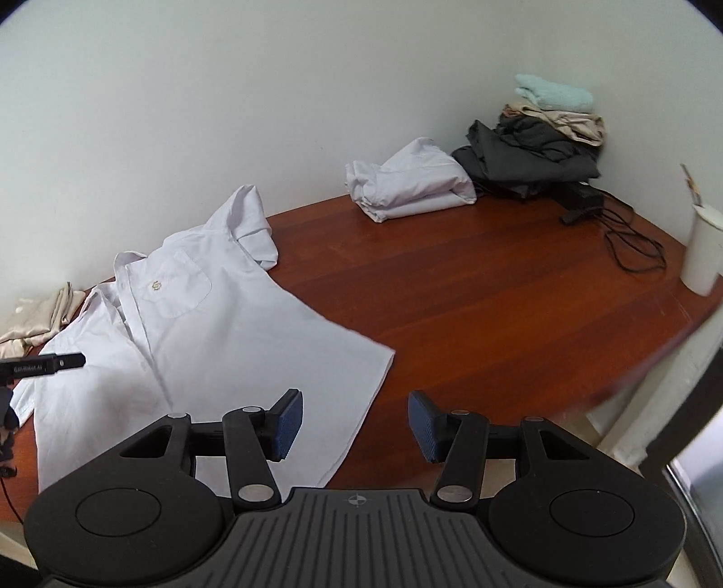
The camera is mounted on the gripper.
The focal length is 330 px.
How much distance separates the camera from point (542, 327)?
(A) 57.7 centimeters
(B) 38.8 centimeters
(B)
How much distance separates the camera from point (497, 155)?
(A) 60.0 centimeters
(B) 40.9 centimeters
(A)
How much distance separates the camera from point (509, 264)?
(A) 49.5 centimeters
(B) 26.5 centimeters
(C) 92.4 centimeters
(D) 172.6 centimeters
(A)
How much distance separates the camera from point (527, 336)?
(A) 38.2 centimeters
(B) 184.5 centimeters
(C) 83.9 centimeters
(A)
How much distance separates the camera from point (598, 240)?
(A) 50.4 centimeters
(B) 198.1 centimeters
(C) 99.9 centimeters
(A)
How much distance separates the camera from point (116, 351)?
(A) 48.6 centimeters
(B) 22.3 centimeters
(A)
